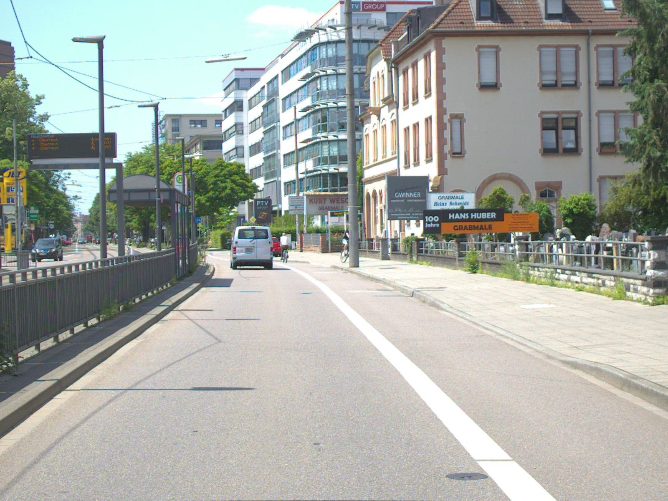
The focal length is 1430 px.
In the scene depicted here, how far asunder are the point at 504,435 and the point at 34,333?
21.7ft

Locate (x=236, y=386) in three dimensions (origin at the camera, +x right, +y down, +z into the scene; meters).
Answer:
(-0.95, 1.32, 14.00)

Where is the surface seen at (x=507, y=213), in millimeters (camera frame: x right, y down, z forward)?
(7274, -1564, 60104)

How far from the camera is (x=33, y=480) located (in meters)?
8.40

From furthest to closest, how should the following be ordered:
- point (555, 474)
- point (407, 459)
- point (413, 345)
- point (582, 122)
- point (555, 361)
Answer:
1. point (582, 122)
2. point (413, 345)
3. point (555, 361)
4. point (407, 459)
5. point (555, 474)

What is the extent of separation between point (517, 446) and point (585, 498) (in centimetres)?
204

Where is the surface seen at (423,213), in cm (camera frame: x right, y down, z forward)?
(453, -183, 7210)

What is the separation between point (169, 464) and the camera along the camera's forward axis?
9100 millimetres

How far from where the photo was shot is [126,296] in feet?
79.7

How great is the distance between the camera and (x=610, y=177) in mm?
72805

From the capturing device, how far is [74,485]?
27.2 ft

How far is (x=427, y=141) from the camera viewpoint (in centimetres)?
7864

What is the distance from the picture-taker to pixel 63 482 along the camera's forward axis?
327 inches

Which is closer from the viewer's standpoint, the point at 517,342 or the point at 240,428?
the point at 240,428

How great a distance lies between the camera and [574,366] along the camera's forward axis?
16.5 metres

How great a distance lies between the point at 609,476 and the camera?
882 centimetres

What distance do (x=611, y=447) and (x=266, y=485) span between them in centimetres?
292

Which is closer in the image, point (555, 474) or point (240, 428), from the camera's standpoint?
point (555, 474)

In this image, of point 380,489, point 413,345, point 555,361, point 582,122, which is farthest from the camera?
point 582,122

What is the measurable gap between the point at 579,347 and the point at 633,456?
9.13m

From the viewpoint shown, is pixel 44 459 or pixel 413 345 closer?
pixel 44 459

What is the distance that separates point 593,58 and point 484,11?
6.08 meters

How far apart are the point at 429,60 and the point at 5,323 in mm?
64603
